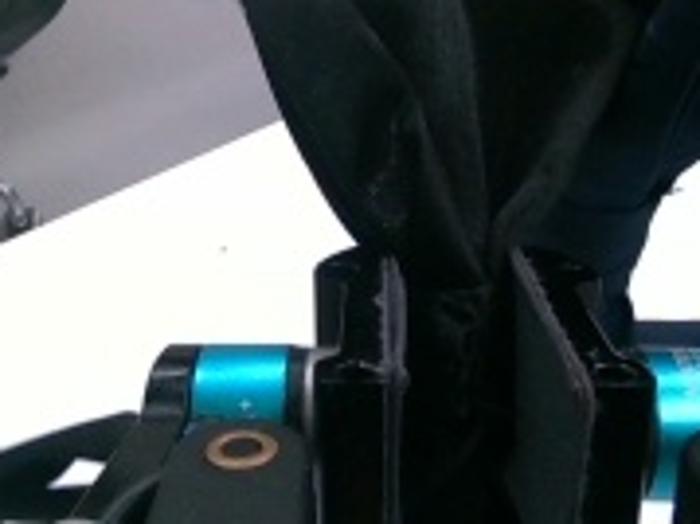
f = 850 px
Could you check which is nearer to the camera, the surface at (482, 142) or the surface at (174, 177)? surface at (482, 142)
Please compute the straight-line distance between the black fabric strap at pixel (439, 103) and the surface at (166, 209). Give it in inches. 13.1
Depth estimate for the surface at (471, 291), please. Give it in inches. 3.5
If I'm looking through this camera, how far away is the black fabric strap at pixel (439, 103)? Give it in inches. 3.4
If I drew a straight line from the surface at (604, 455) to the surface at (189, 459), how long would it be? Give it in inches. 1.4
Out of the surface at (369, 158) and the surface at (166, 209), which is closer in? surface at (369, 158)
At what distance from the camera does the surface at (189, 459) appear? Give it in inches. 2.7
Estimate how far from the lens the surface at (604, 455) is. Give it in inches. 3.0
